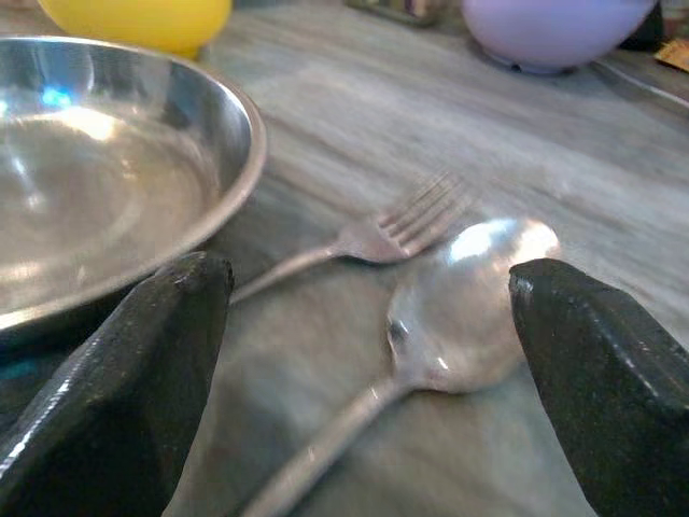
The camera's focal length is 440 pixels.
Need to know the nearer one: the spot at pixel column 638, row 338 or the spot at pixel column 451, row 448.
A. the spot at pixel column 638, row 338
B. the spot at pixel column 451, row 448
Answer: A. the spot at pixel column 638, row 338
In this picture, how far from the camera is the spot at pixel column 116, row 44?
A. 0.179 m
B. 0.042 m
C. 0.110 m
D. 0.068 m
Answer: A. 0.179 m
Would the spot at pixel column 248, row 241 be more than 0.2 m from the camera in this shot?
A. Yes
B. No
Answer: B. No
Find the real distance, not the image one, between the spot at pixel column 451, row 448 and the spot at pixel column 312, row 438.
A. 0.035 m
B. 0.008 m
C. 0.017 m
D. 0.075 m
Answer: A. 0.035 m
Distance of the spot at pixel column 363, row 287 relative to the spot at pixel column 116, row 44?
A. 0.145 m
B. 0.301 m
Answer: A. 0.145 m
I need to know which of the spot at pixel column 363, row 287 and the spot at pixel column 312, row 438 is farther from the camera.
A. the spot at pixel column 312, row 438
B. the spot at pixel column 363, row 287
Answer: B. the spot at pixel column 363, row 287
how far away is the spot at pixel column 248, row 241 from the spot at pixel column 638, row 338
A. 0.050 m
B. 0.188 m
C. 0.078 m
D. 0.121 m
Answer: D. 0.121 m
